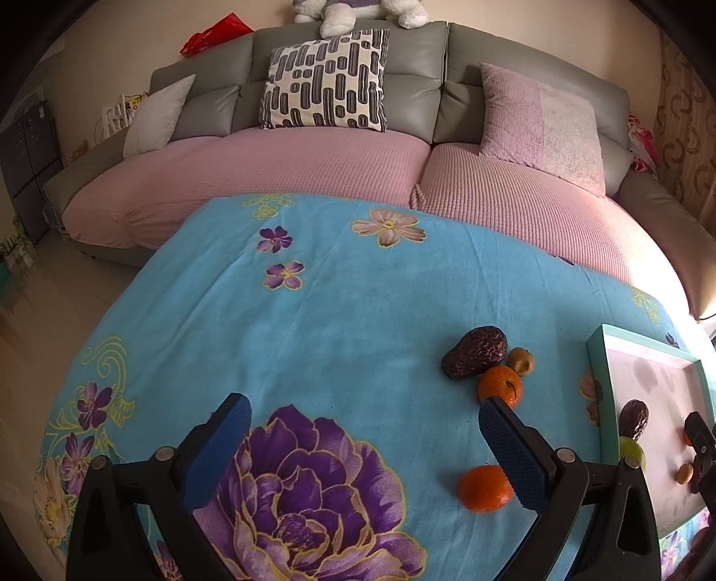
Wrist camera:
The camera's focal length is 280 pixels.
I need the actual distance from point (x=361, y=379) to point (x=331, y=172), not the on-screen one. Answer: 39.3 centimeters
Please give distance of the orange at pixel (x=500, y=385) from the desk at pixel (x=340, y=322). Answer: 13.7 centimeters
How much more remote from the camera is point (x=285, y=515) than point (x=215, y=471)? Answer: 6.3 centimeters
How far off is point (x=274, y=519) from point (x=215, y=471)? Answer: 9.8 centimeters
